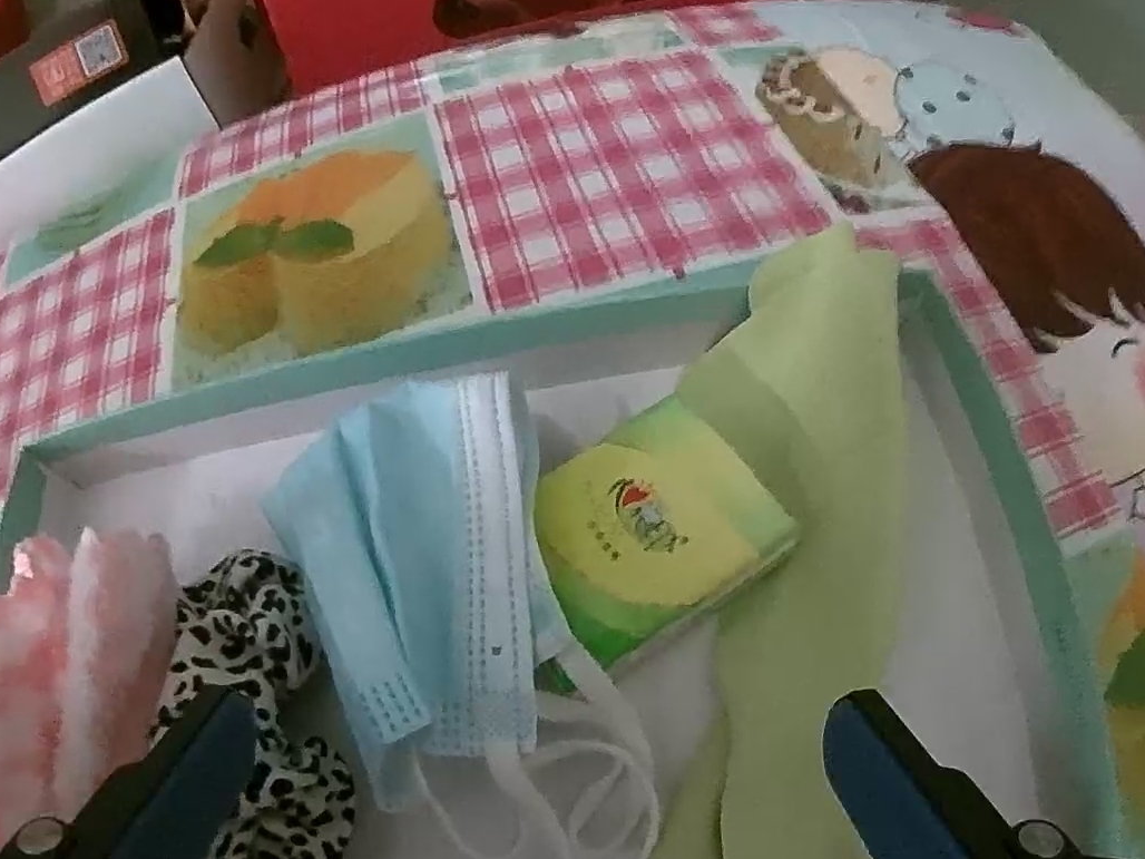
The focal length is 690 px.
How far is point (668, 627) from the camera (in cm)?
14.4
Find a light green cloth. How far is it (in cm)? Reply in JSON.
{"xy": [802, 391], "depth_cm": 16.0}
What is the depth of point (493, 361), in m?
0.186
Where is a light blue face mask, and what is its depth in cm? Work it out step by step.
Pixel: (407, 511)
Edges: (340, 695), (563, 615)
Size in pixels = √((563 − 340)² + (695 − 615)²) = 237 px
Physical size ≈ 4.8 cm
Distance = focal length × physical size / size in pixels = 690 × 4.8 / 237 = 14.0 cm
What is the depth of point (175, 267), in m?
0.248
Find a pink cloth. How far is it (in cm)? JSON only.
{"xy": [54, 682], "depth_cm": 11.9}
